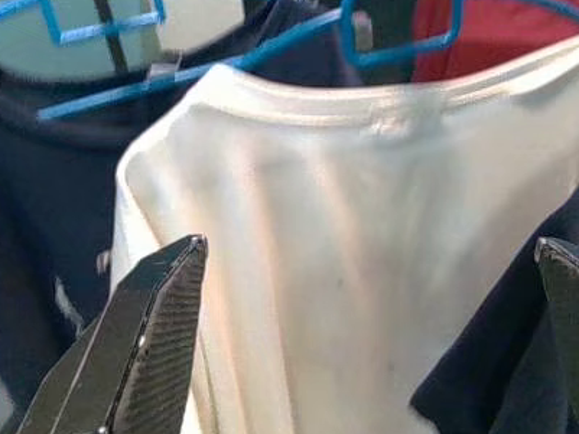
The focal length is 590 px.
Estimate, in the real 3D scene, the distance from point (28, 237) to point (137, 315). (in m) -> Straight line: 0.361 meters.
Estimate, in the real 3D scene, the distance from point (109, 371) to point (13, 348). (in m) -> Straight line: 0.429 meters.
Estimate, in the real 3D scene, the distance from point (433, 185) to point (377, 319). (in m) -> Straight line: 0.109 meters.
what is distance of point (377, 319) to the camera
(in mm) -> I'd say 415 millimeters.
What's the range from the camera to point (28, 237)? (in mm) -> I'd say 411 millimeters.
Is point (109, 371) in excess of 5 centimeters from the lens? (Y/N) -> Y
